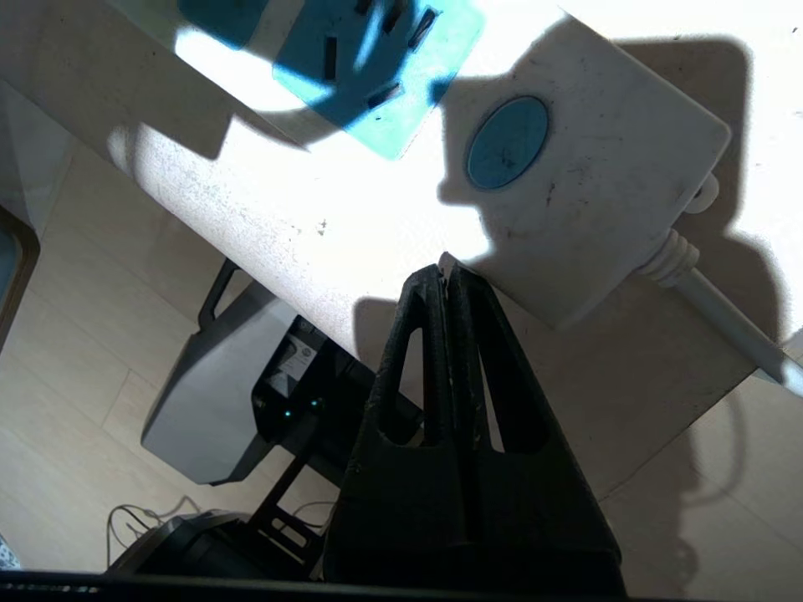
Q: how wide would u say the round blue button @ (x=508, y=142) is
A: 1.4 centimeters
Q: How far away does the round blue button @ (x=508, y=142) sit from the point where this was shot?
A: 11.3 centimeters
